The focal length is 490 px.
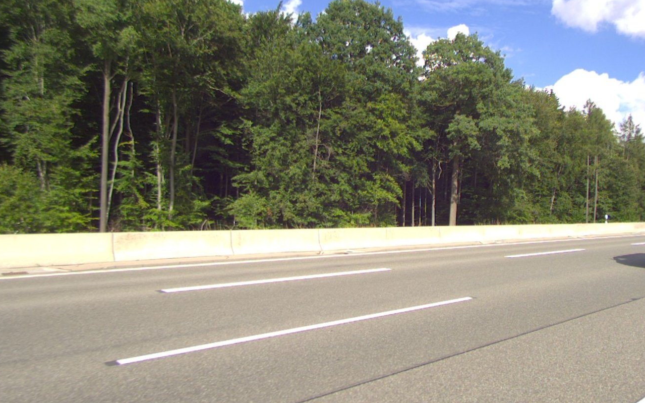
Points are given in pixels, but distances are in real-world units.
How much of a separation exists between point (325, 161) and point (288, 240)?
3158cm

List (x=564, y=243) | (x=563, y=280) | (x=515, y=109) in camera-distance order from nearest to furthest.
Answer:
1. (x=563, y=280)
2. (x=564, y=243)
3. (x=515, y=109)

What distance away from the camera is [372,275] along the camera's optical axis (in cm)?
1124

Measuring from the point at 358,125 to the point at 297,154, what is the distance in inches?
349

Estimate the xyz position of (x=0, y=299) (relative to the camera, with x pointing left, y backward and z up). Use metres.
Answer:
(5.15, -8.02, -1.51)

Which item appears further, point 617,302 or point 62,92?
point 62,92

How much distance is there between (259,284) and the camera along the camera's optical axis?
9875mm

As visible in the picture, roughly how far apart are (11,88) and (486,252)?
39676 mm

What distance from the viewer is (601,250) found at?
62.1ft

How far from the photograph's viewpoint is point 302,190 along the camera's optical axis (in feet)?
151

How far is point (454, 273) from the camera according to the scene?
11.5m

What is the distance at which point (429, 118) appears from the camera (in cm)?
6124

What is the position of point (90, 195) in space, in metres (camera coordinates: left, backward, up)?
(20.59, -44.43, 0.48)

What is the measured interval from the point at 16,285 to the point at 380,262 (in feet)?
28.7

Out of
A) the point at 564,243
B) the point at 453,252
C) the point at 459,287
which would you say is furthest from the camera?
the point at 564,243

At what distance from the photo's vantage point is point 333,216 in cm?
4880

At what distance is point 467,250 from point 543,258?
3452 mm

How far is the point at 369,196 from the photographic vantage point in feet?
179

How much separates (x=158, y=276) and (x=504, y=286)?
24.2 ft

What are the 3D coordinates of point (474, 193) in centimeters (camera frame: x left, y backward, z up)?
(-2246, -7201, 120)

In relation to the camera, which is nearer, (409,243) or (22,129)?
(409,243)

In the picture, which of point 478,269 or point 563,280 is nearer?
point 563,280

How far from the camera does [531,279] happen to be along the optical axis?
35.0 ft
